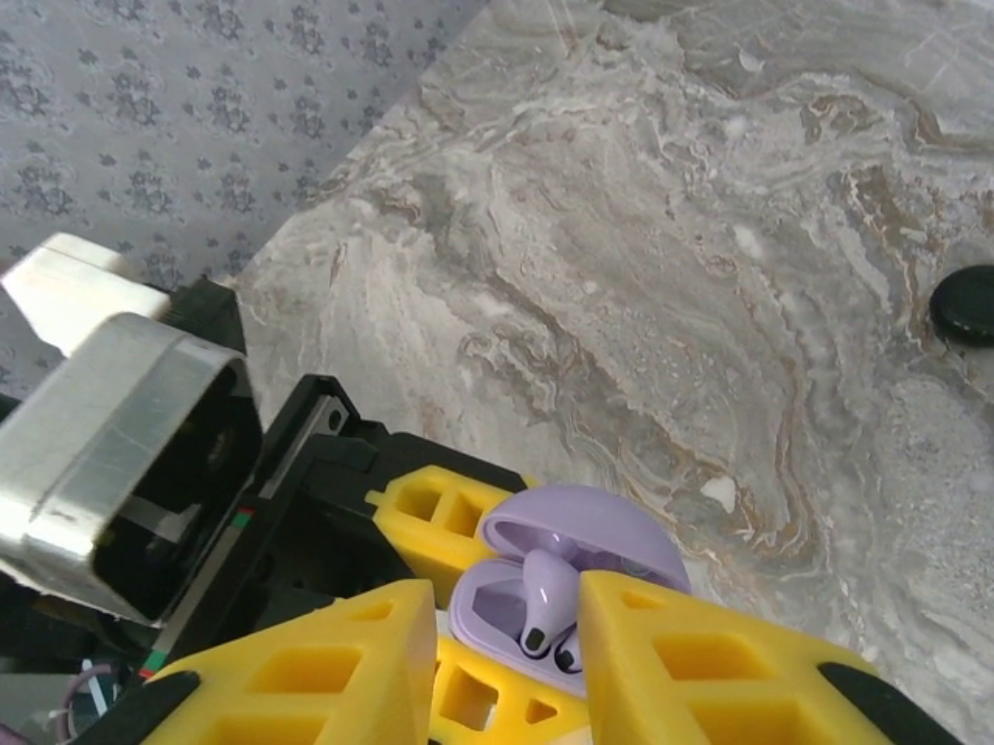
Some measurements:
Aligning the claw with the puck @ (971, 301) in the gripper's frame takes 10.2 in right and 1.3 in down.
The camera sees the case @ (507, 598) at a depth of 5.3 in.
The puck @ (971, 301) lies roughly 14.1 in from the fingertips.
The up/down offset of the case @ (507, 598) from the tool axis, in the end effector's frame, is 1.2 in down.
